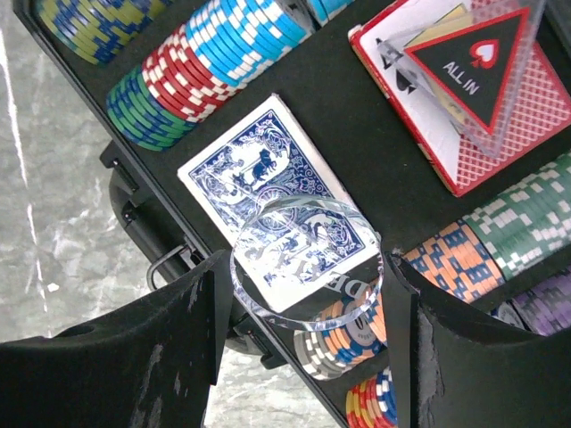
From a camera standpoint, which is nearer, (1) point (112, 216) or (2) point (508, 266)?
(2) point (508, 266)

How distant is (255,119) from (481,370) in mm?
159

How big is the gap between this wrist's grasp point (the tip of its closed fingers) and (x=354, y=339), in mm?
72

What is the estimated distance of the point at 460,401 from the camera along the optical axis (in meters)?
0.058

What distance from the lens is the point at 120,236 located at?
284mm

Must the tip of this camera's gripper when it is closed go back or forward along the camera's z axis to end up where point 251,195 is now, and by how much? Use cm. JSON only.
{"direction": "forward", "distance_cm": 4.9}

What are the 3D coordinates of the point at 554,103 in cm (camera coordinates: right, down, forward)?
(12.0, -4.9, 16.1)

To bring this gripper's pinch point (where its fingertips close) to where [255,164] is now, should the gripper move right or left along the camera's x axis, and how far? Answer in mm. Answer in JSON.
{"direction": "left", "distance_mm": 24}

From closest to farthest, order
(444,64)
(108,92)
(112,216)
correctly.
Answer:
(444,64), (108,92), (112,216)

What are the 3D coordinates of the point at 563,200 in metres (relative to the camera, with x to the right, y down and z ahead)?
(0.126, -0.006, 0.162)

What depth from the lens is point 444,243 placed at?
183 millimetres

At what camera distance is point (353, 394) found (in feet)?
0.717

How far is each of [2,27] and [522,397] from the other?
33.4 cm

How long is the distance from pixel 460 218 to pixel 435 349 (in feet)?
0.436

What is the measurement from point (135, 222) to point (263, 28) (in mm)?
147

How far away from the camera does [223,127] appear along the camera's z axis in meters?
0.198

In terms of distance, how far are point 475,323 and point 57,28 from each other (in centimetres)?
21.1

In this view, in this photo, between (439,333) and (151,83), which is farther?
(151,83)

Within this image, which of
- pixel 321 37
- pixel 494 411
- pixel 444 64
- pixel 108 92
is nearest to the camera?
pixel 494 411

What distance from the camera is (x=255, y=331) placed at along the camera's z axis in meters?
0.225

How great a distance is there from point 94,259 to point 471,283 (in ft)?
0.830

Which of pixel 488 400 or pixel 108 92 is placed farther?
pixel 108 92

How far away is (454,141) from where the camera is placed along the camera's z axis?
171mm

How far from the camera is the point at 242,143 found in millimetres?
192

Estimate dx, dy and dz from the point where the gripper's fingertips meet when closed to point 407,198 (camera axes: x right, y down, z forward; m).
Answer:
(0.051, -0.026, 0.039)

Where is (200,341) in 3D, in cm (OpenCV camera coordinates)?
(-2.2, 3.3, 10.3)

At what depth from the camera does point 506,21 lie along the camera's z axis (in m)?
0.150
